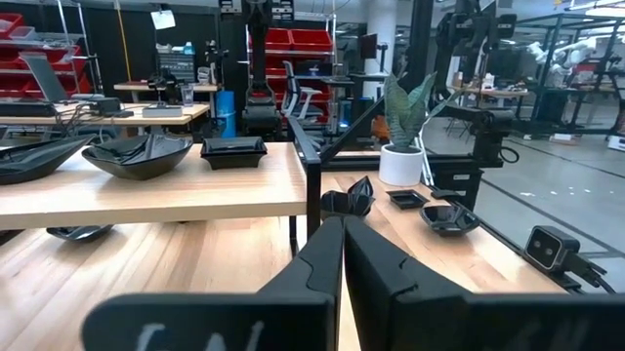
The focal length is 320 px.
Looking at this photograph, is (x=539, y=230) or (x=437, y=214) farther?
(x=437, y=214)

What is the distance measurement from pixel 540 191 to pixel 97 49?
547.5cm

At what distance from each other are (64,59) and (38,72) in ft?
4.392

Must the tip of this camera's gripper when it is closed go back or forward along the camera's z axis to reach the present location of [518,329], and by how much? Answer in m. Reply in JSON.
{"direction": "back", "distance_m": 0.075}

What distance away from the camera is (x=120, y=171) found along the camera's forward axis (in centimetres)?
25.9

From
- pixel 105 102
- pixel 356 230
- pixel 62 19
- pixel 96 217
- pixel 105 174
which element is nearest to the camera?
pixel 356 230

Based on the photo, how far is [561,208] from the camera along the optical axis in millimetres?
2632

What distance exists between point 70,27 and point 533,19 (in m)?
6.053

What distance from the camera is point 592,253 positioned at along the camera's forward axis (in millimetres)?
2001

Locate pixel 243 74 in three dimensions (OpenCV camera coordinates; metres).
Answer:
(-1.008, -1.475, 4.455)

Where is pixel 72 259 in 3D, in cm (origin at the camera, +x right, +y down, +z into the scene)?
(-32.2, 10.8, 41.5)

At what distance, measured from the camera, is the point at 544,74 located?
428.2 centimetres

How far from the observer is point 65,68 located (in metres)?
3.626

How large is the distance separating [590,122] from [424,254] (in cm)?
547.3

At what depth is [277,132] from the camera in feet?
2.412

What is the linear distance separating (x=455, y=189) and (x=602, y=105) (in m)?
5.054

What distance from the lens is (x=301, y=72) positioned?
4447 millimetres

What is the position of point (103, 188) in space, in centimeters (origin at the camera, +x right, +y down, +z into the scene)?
(-17.3, 0.8, 25.6)

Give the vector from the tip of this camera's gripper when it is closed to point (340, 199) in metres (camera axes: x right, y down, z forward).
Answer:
(0.033, 0.016, 0.430)

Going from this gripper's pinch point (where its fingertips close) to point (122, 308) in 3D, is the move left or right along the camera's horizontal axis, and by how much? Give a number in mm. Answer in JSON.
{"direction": "left", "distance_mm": 31}

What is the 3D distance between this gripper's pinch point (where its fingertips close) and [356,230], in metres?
0.019

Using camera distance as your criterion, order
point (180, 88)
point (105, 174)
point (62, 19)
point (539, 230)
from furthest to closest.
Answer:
1. point (62, 19)
2. point (180, 88)
3. point (539, 230)
4. point (105, 174)

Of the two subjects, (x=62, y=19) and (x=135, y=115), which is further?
(x=62, y=19)

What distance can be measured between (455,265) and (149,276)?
0.397m

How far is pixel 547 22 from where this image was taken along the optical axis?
4.144m

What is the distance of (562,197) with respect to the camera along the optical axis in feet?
9.401

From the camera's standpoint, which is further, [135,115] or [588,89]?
[588,89]
